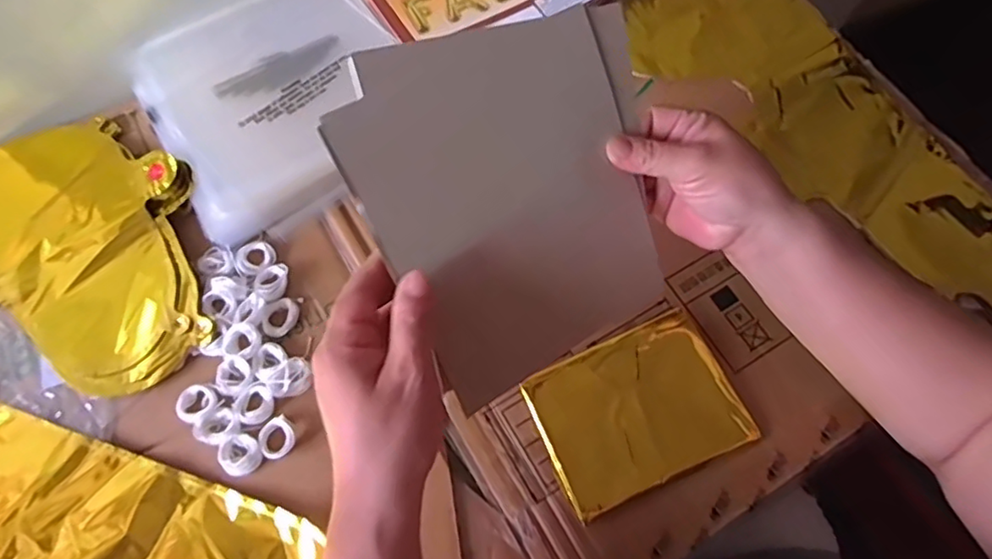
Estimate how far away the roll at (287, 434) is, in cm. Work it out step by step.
Edges: (260, 450), (293, 427)
Real size ≈ 2.8 cm
Size in the image = √((293 - 260)² + (450 - 427)²) = 40 px
Focal length ≈ 590 px
Distance from the camera = focal length × real size / size in the image = 590 × 2.8 / 40 = 41.3 cm
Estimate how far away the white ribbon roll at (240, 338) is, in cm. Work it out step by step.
Edges: (222, 341), (262, 341)
Real size ≈ 3.0 cm
Size in the image = 262 - 222 = 40 px
Distance from the camera = focal length × real size / size in the image = 590 × 3.0 / 40 = 44.2 cm
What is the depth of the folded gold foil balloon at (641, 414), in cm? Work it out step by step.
Edges: (548, 454), (722, 370)
Real size ≈ 14.2 cm
Size in the image = √((722 - 548)² + (454 - 370)²) = 193 px
Distance from the camera = focal length × real size / size in the image = 590 × 14.2 / 193 = 43.4 cm
